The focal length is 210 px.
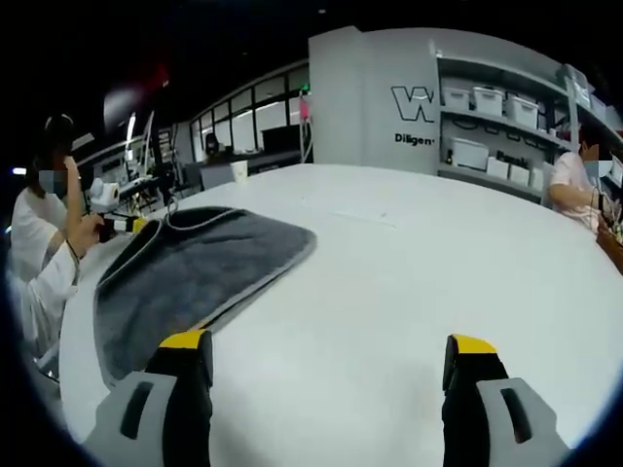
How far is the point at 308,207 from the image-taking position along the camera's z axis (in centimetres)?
42.9

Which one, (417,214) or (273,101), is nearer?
(417,214)

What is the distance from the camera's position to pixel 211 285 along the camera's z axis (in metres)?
0.20

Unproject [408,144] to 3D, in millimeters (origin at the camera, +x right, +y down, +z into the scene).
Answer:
(1038, -1207, 2151)

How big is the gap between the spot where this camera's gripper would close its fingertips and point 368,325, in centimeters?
4.4

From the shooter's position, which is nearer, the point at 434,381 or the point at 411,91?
the point at 434,381

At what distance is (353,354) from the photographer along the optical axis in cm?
13.6

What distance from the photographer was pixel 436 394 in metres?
0.10

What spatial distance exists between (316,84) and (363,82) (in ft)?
2.12

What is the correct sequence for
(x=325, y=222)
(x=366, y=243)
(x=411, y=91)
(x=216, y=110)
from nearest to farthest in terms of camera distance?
1. (x=366, y=243)
2. (x=325, y=222)
3. (x=411, y=91)
4. (x=216, y=110)

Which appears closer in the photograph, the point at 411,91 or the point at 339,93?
the point at 411,91

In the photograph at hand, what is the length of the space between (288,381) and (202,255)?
216 millimetres

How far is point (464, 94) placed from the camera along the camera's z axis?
119.1cm

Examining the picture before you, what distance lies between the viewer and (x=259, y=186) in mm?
670

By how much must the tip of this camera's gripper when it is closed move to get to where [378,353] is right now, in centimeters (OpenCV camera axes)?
(3.0, 2.7, 0.6)

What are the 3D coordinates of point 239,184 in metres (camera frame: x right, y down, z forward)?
(-0.327, -0.232, 0.739)

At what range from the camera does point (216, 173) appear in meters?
2.29

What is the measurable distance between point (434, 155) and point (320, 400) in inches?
102.20

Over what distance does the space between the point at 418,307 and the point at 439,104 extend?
1936 millimetres

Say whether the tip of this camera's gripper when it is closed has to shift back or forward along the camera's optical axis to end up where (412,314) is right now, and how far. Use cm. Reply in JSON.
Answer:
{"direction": "forward", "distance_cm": 3.7}

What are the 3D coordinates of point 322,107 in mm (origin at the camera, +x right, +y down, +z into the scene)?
(-7, -1814, 2316)

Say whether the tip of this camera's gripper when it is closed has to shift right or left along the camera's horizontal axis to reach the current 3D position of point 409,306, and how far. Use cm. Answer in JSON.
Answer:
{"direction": "right", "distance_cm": 6.8}

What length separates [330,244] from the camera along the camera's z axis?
11.18 inches

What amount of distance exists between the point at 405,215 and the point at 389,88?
2494mm

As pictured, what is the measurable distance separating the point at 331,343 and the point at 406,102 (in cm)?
268.8

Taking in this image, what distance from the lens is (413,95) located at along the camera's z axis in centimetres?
181.7

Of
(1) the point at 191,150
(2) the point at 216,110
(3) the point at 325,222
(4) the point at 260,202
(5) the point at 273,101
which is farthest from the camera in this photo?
(1) the point at 191,150
